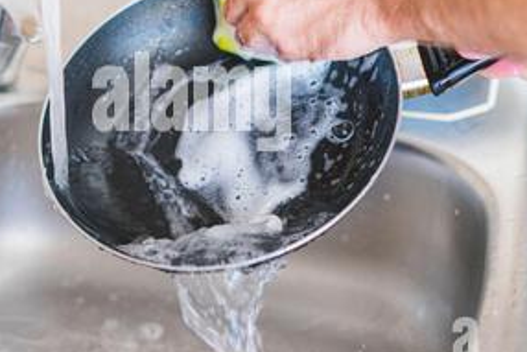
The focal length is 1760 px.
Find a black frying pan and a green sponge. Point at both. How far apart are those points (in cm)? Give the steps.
Black frying pan: at (188, 45), depth ~ 120.1 cm
Green sponge: at (223, 26), depth ~ 119.1 cm
Difference across the image ~ 2.7 cm
Depth difference = 120.1 - 119.1 = 1.0 cm
Distance = sqrt(difference across the image**2 + depth difference**2) = sqrt(2.7**2 + 1.0**2) = 2.9 cm
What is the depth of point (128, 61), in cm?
119.7
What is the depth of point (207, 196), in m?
1.183
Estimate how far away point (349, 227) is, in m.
1.348
